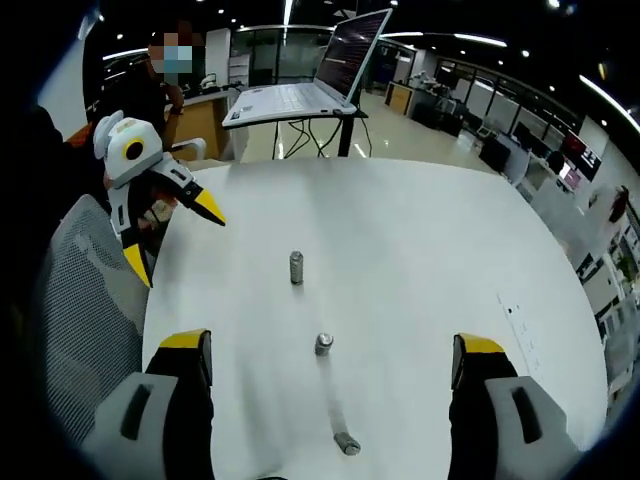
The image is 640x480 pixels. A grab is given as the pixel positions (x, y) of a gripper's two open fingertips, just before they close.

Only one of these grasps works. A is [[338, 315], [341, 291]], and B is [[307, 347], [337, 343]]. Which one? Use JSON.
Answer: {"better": "B", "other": "misses"}

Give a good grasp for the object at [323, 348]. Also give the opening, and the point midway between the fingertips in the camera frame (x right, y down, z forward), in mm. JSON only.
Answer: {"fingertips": [[321, 360], [323, 331]], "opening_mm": 31, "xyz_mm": [-6, 104, 201]}

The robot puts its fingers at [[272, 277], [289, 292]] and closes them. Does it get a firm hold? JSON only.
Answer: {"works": false, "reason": "misses"}

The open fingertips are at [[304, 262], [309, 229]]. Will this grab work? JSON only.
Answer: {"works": false, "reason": "misses"}

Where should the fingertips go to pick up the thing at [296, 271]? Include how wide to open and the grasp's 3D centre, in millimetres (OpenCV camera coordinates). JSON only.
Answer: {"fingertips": [[286, 285], [304, 255]], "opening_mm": 50, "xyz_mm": [-39, 30, 258]}

